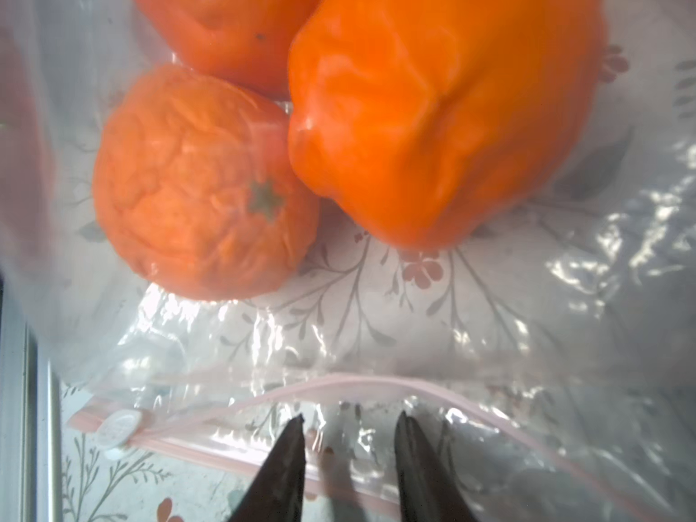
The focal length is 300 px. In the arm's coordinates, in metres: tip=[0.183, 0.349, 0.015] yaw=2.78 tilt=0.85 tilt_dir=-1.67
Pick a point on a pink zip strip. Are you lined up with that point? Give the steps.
Pink zip strip: at (357, 380)
Where the gripper would land if lowered vertically: (362, 432)
Offset right in the image ≈ -0.003 m
Offset up in the image ≈ 0.015 m
Image right, in the arm's axes = (cos(yaw), sin(yaw)) = (cos(2.78), sin(2.78)) = (-0.935, 0.354)
Image up, in the arm's axes = (-sin(yaw), cos(yaw)) = (-0.354, -0.935)
Move = offset right × image right + offset up × image up = -0.003 × (-0.935, 0.354) + 0.015 × (-0.354, -0.935) = (-0.003, -0.015) m
Goal = tip + move = (0.183, 0.349) + (-0.003, -0.015) = (0.180, 0.334) m
Distance to move = √((-0.003)² + (-0.015)²) = 0.015 m
Lined up (within 0.02 m)? 0.015 < 0.02, so yes
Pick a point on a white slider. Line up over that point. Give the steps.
White slider: at (120, 430)
Where the gripper would land if lowered vertically: (362, 432)
Offset right in the image ≈ -0.109 m
Offset up in the image ≈ -0.006 m
Image right, in the arm's axes = (cos(yaw), sin(yaw)) = (cos(2.78), sin(2.78)) = (-0.935, 0.354)
Image up, in the arm's axes = (-sin(yaw), cos(yaw)) = (-0.354, -0.935)
Move = offset right × image right + offset up × image up = -0.109 × (-0.935, 0.354) + (-0.006) × (-0.354, -0.935) = (0.104, -0.033) m
Goal = tip + move = (0.183, 0.349) + (0.104, -0.033) = (0.287, 0.316) m
Distance to move = √(0.104² + (-0.033)²) = 0.109 m
Lined up already (within 0.02 m)? 0.109 ≥ 0.02, so no
